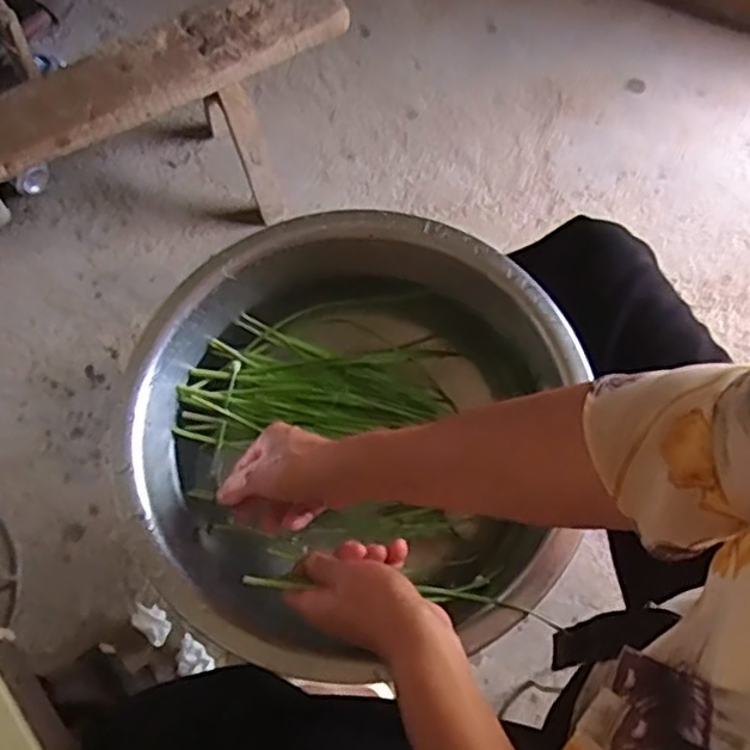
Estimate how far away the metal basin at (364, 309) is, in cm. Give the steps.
Edge pixels: (126, 378), (592, 378)
Physical span ≈ 39.9 cm
Apparent span = 592 - 126 = 466 px
Focal length ≈ 740 px
Distance from the camera = focal length × physical span / apparent span = 740 × 39.9 / 466 = 63.4 cm
